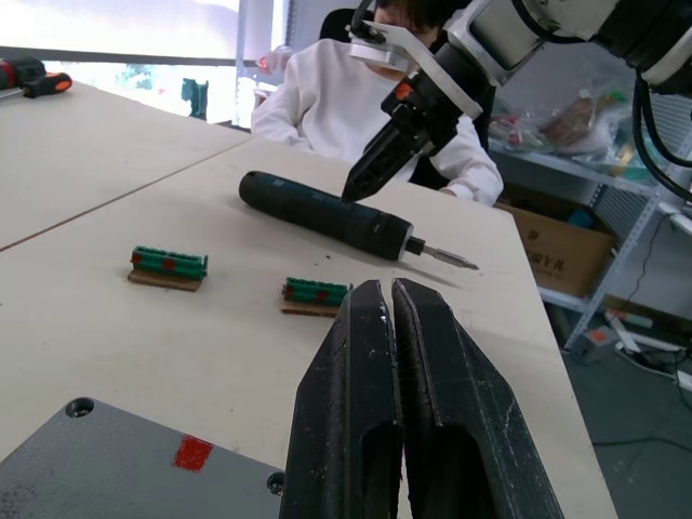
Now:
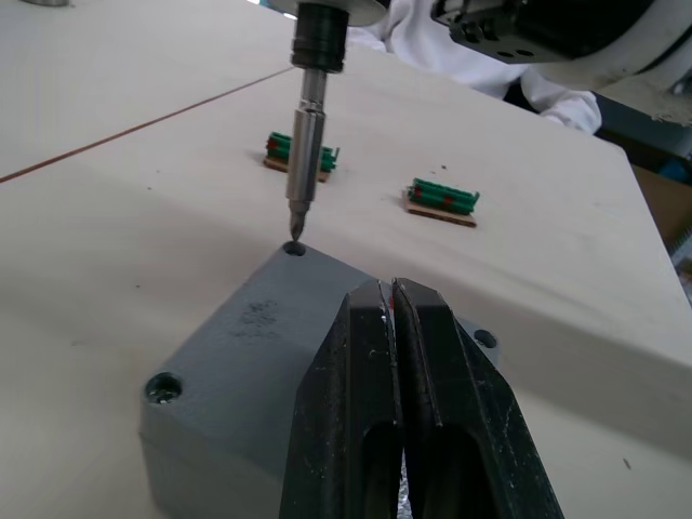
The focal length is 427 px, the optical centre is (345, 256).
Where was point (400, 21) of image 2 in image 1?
[309, 108]
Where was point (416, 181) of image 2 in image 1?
[288, 280]
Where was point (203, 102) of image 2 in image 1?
[73, 217]
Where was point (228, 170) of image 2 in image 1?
[85, 292]
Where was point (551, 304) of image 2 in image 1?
hidden
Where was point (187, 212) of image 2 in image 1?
[23, 349]
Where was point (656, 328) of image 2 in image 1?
[531, 402]
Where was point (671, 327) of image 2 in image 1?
[547, 398]
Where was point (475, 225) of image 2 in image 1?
hidden
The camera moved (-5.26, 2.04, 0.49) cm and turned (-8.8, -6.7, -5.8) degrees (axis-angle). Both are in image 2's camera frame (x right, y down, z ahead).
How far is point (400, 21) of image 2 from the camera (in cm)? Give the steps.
Same point in image 1: (309, 108)
Lens distortion: small
With the camera's turn undone = (309, 108) rotated by (8.8, 6.7, 5.8) degrees = (378, 29)
Shift in x = 378 - 400 = -22 px
Pixels from centre = 378 - 345 = 33 px
Depth = (focal length * move right - pixels from centre * move ahead) / shift = (427 * (-5.26) - 33 * 0.49) / (-22) = (-2246.02 - 16.17) / (-22) = -2262.19 / (-22) = 102.8 cm
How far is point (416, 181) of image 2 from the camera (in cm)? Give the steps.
Same point in image 1: (288, 280)
Lens distortion: small
With the camera's turn undone = (288, 280) rotated by (8.8, 6.7, 5.8) degrees = (339, 211)
Shift in x = 339 - 416 = -77 px
Pixels from centre = 339 - 345 = -6 px
Depth = (focal length * move right - pixels from centre * move ahead) / shift = (427 * (-5.26) - (-6) * 0.49) / (-77) = (-2246.02 - (-2.94)) / (-77) = -2243.08 / (-77) = 29.1 cm
